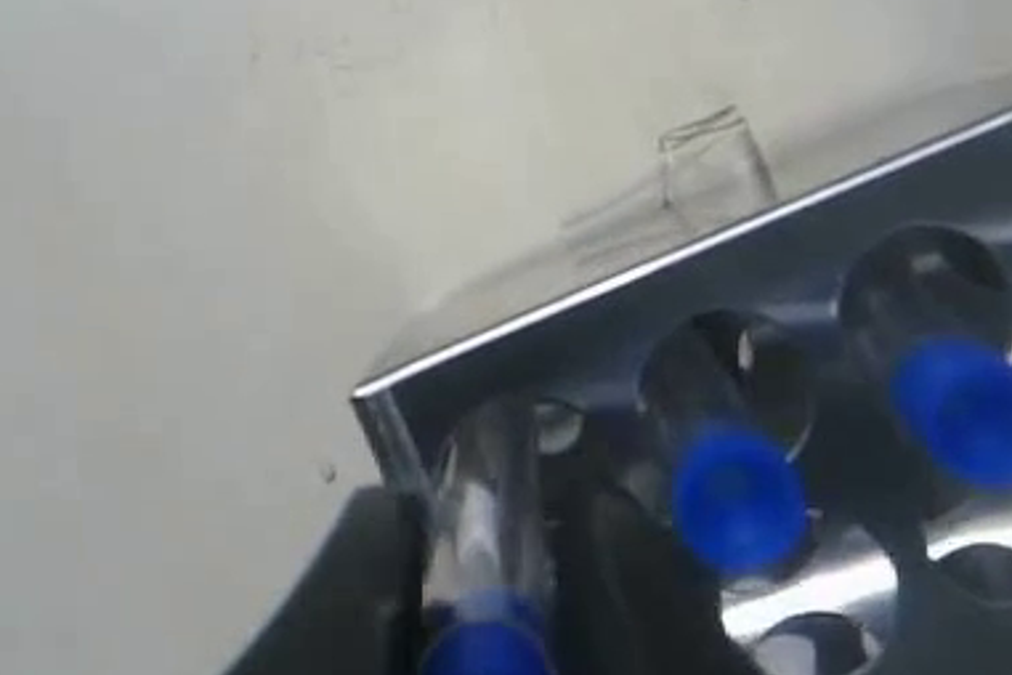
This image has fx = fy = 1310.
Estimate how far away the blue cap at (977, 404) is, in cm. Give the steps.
Actual size ≈ 1.1 cm
Edges: (942, 464), (1005, 359)
Apparent size = sqrt((1005 - 942)^2 + (464 - 359)^2) = 122 px
Distance from the camera = focal length * actual size / apparent size = 1310 * 1.1 / 122 = 11.8 cm
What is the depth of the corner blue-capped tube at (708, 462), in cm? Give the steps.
Actual size ≈ 1.0 cm
Edges: (669, 491), (757, 427)
Apparent size = sqrt((757 - 669)^2 + (491 - 427)^2) = 109 px
Distance from the camera = focal length * actual size / apparent size = 1310 * 1.0 / 109 = 12.0 cm
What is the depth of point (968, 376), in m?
0.12
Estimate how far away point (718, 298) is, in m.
0.15
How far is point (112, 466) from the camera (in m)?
0.24
